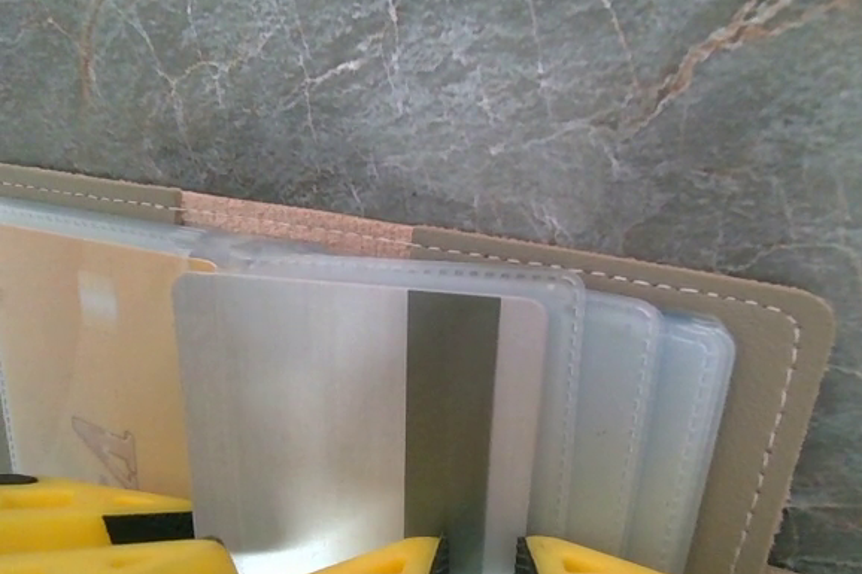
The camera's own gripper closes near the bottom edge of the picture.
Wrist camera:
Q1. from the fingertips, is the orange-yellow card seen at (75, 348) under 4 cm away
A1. No

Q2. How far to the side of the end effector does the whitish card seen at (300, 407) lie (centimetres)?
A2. Left: 2.9 cm

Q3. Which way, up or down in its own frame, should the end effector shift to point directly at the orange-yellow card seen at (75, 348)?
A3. Up

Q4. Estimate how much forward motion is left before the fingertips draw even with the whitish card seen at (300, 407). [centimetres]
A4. ~0.8 cm

